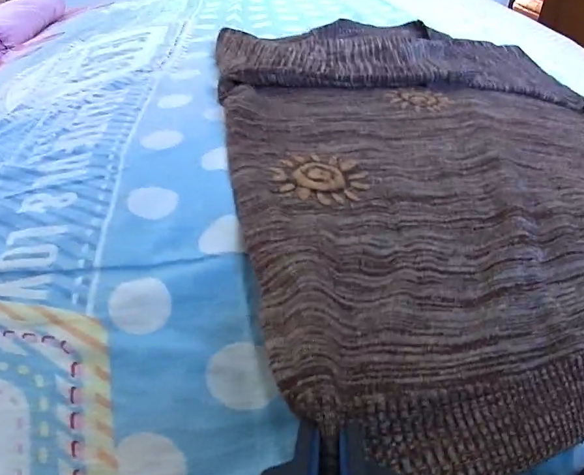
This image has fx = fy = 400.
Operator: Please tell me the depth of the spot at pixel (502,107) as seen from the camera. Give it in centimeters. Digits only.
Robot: 32
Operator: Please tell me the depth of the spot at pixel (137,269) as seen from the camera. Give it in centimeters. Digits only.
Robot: 19
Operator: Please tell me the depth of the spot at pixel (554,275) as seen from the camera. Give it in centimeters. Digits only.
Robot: 18
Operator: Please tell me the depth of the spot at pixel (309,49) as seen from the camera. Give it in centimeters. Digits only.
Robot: 42
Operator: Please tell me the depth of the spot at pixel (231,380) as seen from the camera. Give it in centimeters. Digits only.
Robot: 15
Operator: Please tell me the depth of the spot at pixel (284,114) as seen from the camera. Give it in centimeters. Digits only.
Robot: 29
